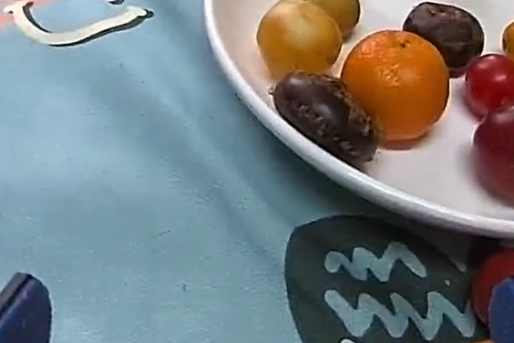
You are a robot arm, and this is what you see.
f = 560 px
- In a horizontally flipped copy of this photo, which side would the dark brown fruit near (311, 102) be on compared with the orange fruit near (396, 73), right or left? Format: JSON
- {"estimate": "right"}
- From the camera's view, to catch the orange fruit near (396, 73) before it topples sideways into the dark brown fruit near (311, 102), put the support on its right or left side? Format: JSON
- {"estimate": "left"}
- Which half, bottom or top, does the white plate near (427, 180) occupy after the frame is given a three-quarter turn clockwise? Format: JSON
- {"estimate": "top"}
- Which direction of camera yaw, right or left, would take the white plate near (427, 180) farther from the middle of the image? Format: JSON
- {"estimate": "left"}
